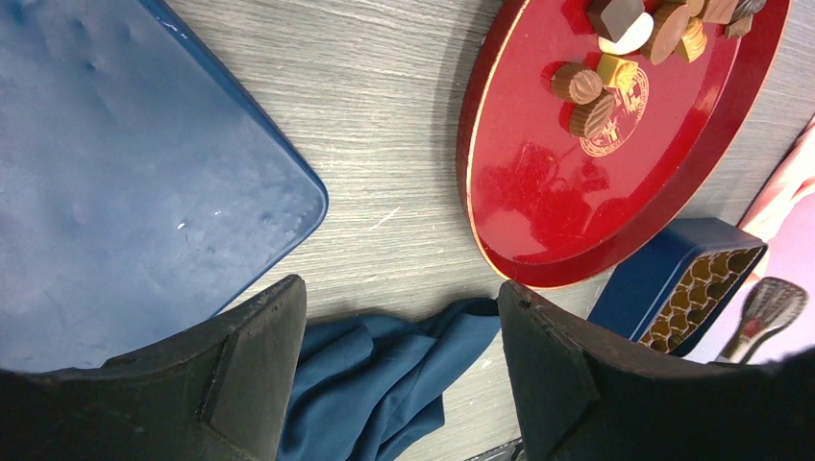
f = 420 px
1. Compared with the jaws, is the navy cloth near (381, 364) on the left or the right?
Left, I think.
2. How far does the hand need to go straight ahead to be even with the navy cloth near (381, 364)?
1.4 inches along the approach axis.
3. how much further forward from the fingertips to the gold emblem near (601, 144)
7.2 inches.
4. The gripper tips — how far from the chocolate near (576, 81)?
7.6 inches, roughly.
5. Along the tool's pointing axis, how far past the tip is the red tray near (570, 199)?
Around 6.5 inches to go.
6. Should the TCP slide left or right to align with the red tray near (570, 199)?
Looks like right.
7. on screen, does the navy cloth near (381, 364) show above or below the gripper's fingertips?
In the image, the navy cloth near (381, 364) is below the gripper's fingertips.
